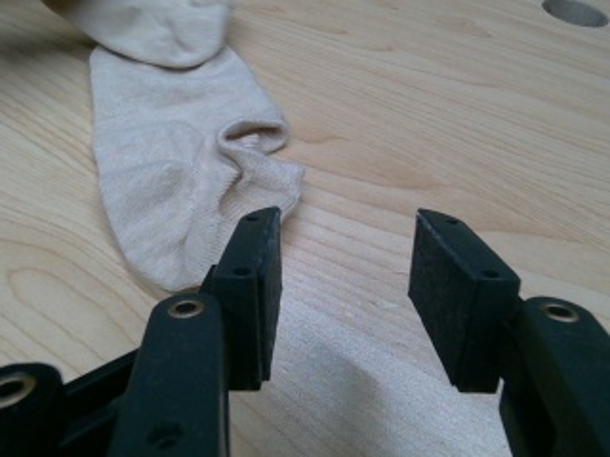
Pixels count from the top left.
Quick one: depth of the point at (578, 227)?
The distance from the camera to the point at (578, 227) is 168 mm.
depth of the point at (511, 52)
Along the camera's viewing axis, the point at (511, 52) is 263 mm out.
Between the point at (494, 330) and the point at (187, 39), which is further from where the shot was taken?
Comparing how far the point at (187, 39) and the point at (494, 330) are from the camera, the farther is the point at (187, 39).
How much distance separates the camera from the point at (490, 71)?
The distance between the lens and the point at (490, 71) is 244 mm.
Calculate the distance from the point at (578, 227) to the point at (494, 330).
The 3D distance between the point at (578, 227) and the point at (494, 330) comes to 126 mm.
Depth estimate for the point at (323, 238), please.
The point at (323, 238) sits 155 mm from the camera.
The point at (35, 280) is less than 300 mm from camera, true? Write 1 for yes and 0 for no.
1
